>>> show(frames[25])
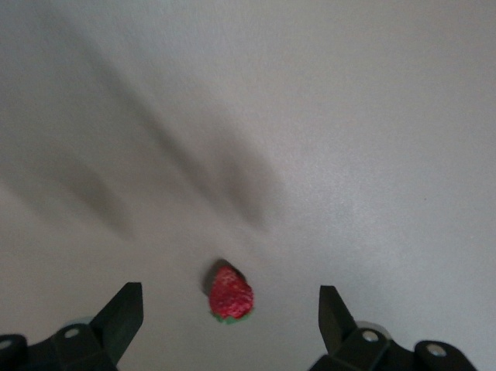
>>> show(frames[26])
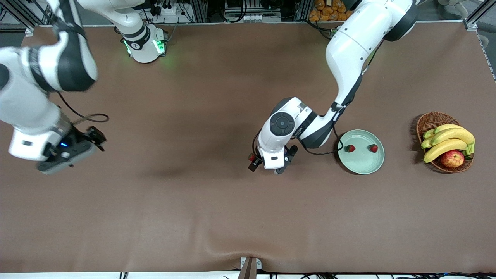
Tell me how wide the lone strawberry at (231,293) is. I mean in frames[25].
roughly 3 cm
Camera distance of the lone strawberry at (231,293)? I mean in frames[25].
roughly 19 cm
